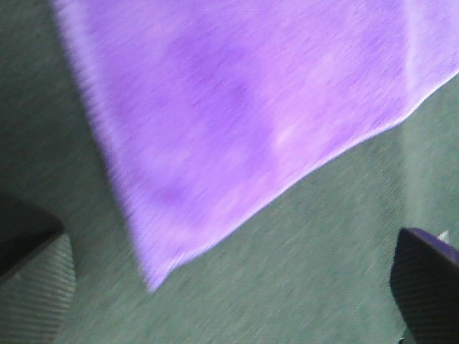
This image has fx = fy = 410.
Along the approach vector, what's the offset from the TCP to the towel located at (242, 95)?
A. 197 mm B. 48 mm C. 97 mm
B

